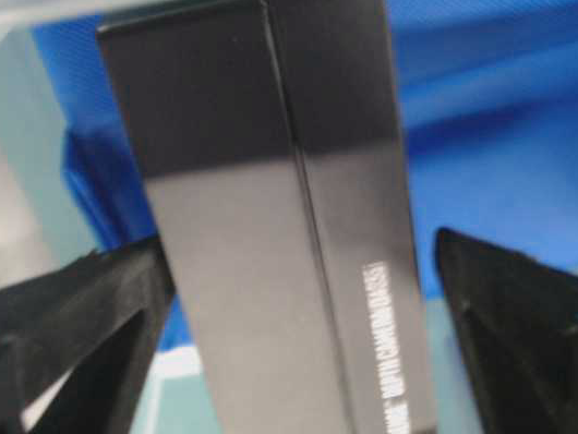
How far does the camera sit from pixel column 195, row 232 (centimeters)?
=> 13.4 centimeters
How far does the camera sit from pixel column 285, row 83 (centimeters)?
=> 12.1 centimeters
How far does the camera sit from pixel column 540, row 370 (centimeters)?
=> 10.0 centimeters
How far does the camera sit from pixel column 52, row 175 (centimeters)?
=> 18.4 centimeters
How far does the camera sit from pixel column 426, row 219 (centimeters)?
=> 24.3 centimeters
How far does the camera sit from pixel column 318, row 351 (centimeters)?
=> 15.1 centimeters
